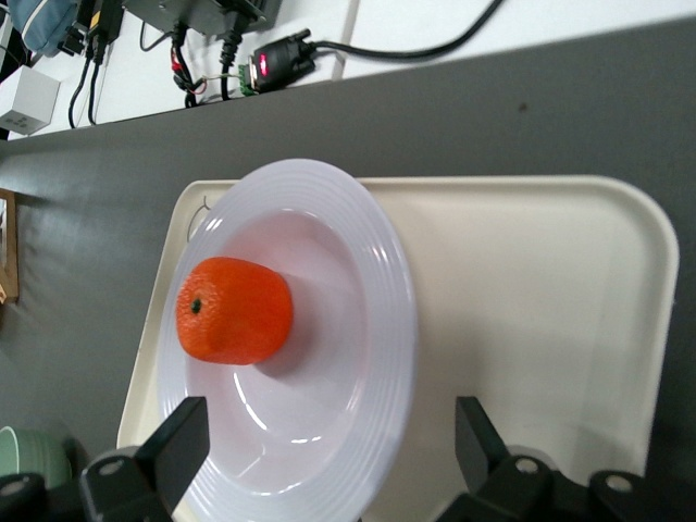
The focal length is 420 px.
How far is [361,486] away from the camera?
0.197m

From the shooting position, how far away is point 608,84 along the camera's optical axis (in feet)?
0.632

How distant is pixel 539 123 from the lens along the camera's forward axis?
0.208 meters

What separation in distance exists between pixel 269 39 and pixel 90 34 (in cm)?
49.7

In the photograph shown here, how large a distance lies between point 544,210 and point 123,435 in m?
0.389

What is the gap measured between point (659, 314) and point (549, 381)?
0.049 m

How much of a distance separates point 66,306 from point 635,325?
0.631 meters

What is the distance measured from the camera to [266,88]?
0.370 m

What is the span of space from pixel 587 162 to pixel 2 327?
2.979 ft

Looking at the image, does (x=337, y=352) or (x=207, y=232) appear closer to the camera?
(x=337, y=352)

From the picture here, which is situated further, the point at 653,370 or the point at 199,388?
the point at 199,388

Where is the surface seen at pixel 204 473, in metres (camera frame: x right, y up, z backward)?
(-0.096, -0.138, -0.273)

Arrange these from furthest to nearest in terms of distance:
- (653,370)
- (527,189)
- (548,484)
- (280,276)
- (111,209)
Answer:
(111,209) → (280,276) → (527,189) → (653,370) → (548,484)

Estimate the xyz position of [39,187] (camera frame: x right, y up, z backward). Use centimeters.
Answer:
(-56.6, 13.6, -75.7)

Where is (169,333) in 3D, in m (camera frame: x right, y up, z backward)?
(-0.146, -0.057, -0.336)

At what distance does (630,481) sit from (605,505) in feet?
0.037

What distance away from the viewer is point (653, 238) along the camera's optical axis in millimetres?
165

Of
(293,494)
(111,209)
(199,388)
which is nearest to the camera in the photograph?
(293,494)

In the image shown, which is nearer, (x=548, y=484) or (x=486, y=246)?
(x=548, y=484)

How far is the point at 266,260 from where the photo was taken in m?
0.293

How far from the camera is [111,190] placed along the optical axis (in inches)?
21.18

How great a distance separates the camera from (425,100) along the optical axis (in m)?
0.256

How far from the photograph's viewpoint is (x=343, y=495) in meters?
0.204
